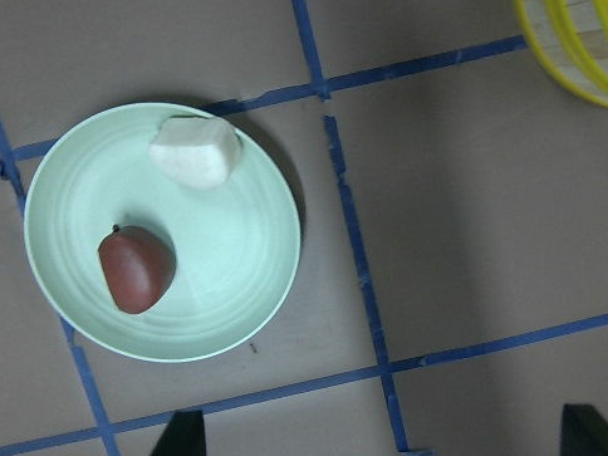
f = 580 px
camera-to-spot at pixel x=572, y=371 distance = 492 millimetres.
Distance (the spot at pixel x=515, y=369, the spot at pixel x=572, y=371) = 50 millimetres.
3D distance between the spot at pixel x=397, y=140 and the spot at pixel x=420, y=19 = 89 millimetres.
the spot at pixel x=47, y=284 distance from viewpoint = 443 millimetres.
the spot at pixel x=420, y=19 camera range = 420 millimetres.
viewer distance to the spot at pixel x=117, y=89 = 433 millimetres.
